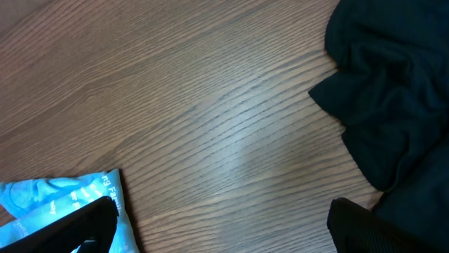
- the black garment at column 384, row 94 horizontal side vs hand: right
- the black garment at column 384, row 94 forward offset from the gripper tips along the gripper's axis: 165 millimeters
